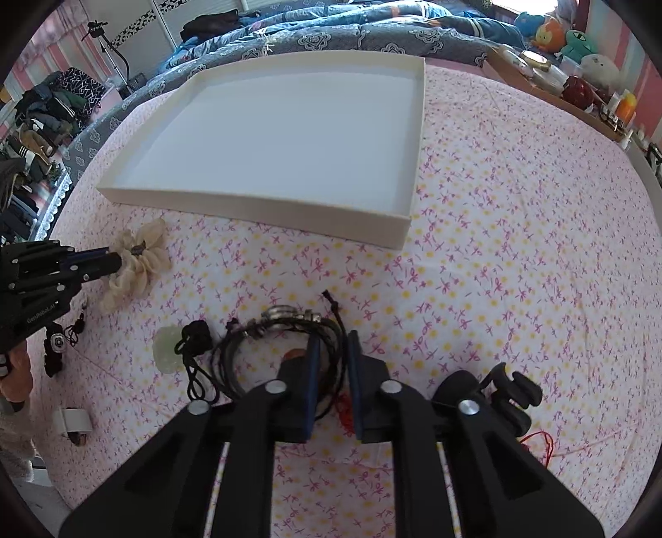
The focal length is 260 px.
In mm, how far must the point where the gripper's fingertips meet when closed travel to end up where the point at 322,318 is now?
14

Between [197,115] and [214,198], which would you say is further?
[197,115]

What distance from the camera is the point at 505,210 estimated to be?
0.498 feet

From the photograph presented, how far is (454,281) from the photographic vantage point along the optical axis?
139 mm

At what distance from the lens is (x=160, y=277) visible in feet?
0.544

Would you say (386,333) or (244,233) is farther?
(244,233)

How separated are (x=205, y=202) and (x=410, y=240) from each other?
5.50 inches

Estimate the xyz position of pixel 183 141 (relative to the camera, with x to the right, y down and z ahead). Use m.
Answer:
(-0.173, -0.152, 0.232)

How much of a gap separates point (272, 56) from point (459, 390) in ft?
1.279

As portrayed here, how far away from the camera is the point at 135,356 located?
0.470 feet

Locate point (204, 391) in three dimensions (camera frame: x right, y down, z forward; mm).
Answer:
(-77, 72, 128)

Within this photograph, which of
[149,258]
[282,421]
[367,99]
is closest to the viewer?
[282,421]

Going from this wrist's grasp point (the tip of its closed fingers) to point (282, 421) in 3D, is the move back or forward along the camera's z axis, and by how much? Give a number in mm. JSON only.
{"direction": "back", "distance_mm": 62}

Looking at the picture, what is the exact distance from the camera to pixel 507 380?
0.260 feet

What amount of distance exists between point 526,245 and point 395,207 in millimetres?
100

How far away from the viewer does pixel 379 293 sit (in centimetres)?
14.2

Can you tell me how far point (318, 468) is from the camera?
0.108 m

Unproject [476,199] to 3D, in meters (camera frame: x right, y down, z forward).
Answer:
(0.105, -0.052, 0.158)

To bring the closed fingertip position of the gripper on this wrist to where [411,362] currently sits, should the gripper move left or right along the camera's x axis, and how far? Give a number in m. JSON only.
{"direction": "right", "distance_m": 0.041}

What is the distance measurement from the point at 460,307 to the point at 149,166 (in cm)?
34.0

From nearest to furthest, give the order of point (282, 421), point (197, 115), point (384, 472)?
point (282, 421) → point (384, 472) → point (197, 115)

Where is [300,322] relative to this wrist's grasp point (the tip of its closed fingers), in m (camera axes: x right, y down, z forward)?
(-0.017, -0.010, 0.002)

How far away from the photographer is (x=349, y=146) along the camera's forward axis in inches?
7.36

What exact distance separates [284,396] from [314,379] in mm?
16

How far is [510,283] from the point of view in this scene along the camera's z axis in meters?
0.133

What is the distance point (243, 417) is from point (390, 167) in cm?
17.7

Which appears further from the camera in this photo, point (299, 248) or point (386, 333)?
point (299, 248)
